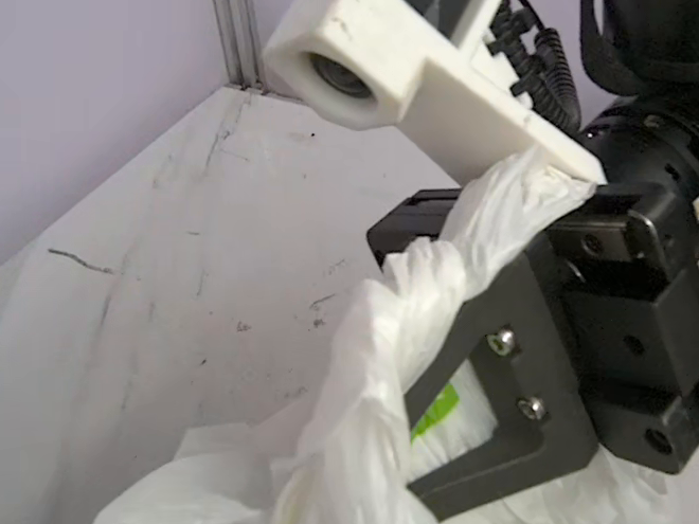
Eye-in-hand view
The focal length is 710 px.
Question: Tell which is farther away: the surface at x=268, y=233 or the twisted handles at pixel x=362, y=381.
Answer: The surface at x=268, y=233 is more distant.

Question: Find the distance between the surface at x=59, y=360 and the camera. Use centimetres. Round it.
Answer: Depth: 53 centimetres.

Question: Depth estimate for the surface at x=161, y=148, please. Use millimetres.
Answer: The camera is 722 millimetres from the surface at x=161, y=148.

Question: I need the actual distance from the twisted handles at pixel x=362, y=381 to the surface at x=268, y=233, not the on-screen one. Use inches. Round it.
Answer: It comes to 19 inches.

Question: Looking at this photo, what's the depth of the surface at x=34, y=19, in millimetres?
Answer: Maybe 604 millimetres.

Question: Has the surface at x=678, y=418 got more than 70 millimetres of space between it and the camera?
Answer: yes

